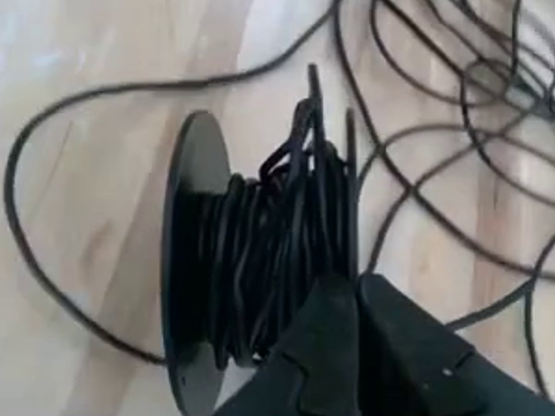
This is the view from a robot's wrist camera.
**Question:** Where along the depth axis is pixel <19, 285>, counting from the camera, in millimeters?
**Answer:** About 151 mm from the camera.

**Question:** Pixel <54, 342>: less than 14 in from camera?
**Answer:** Yes.

